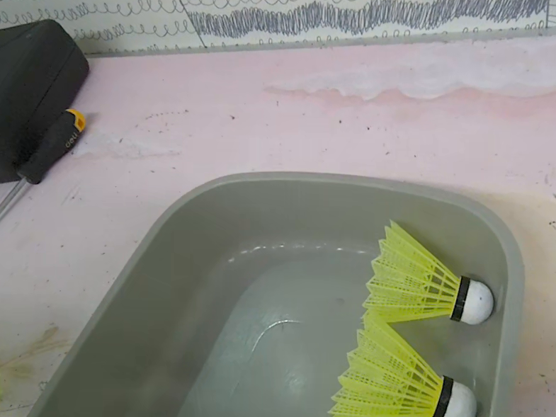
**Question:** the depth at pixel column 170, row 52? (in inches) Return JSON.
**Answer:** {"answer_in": 27.3}

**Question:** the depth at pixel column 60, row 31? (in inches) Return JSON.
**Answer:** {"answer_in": 25.8}

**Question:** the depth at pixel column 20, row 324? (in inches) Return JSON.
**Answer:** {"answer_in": 17.7}

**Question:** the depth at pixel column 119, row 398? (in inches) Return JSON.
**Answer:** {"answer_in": 13.1}

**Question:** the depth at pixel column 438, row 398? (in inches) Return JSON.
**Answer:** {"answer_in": 9.4}

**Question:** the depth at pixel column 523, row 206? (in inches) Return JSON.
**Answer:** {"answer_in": 12.8}

